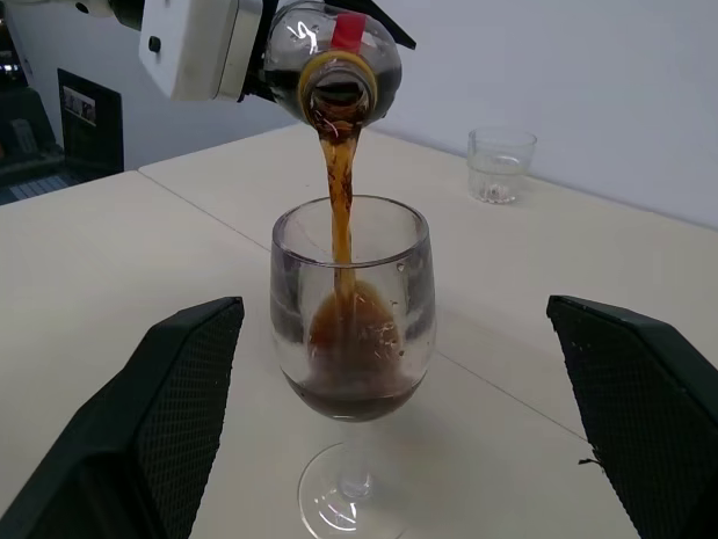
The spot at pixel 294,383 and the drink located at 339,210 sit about 71 mm from each other.
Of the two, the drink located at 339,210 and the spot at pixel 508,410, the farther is the spot at pixel 508,410.
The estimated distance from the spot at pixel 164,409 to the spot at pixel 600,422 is 75 mm.
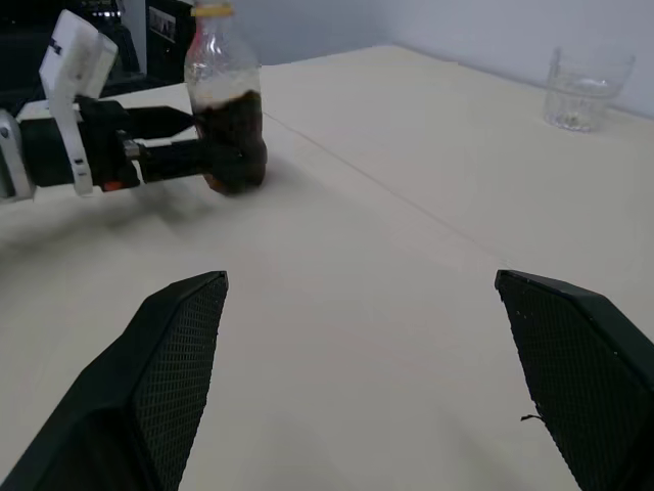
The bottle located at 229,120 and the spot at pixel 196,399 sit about 277 mm from each other.
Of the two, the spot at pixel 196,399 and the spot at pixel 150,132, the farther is the spot at pixel 150,132.
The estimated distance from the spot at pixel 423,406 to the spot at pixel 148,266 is 199 mm.
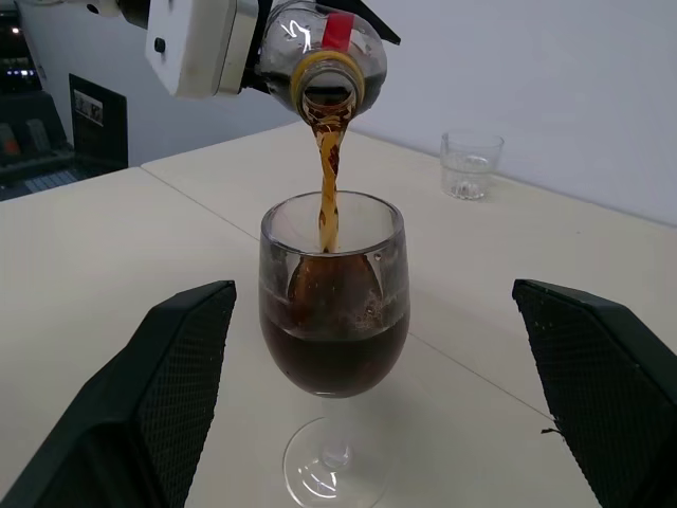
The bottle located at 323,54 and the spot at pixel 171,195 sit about 483 mm from each other.
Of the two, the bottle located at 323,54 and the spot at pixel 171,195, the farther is the spot at pixel 171,195.
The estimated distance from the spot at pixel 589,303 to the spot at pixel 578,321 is 4 mm.
